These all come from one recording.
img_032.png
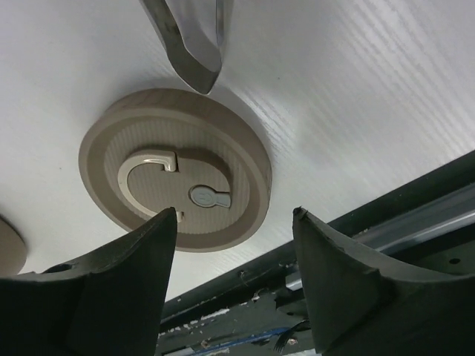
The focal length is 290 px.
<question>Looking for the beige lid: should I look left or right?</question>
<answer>left</answer>
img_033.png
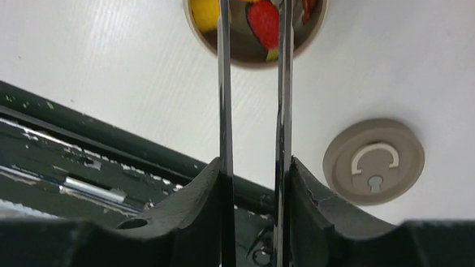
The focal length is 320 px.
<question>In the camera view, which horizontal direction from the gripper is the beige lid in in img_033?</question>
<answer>right</answer>
